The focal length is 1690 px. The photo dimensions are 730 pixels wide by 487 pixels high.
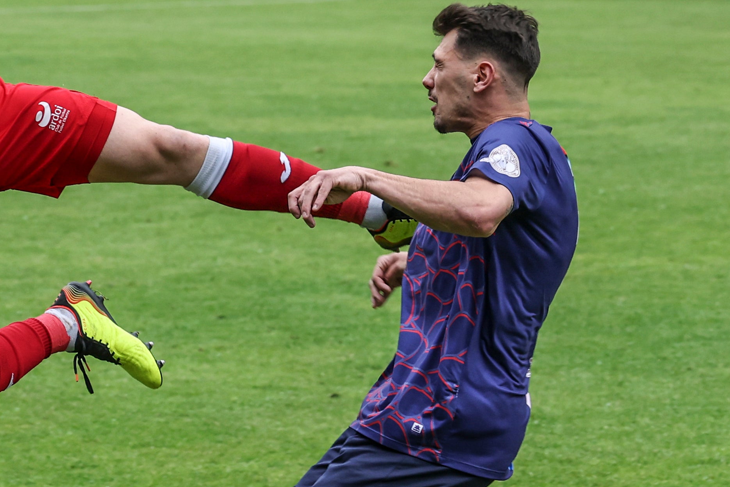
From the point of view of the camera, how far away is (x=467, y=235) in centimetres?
382

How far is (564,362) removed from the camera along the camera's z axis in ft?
25.2

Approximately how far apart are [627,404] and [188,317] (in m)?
2.31

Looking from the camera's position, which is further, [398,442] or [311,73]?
[311,73]

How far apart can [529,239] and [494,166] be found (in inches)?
8.9

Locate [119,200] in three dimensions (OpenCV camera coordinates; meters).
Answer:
(-1.66, -0.29, 11.41)

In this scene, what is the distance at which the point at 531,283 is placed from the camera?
405 cm

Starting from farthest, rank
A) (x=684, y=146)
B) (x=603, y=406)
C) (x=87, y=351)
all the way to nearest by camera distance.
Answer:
(x=684, y=146) → (x=603, y=406) → (x=87, y=351)

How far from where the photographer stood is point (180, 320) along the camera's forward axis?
8217mm

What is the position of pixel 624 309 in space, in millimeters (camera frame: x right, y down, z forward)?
(1298, 327, 8583)

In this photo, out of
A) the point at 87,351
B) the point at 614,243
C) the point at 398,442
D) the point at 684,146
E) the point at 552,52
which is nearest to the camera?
the point at 398,442

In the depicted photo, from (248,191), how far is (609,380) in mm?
2230

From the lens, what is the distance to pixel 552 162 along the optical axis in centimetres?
403

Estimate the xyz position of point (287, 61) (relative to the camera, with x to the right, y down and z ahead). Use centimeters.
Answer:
(-89, -207, 1917)

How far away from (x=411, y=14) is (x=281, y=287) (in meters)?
18.2

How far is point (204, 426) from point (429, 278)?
2.81 m

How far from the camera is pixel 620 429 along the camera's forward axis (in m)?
6.73

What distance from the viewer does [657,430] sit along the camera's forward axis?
673 centimetres

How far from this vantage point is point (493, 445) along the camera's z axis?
4.00 meters

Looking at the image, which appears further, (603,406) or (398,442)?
(603,406)

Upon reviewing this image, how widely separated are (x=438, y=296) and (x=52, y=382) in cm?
376

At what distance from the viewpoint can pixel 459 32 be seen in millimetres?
4121

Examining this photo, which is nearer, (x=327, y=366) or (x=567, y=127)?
(x=327, y=366)
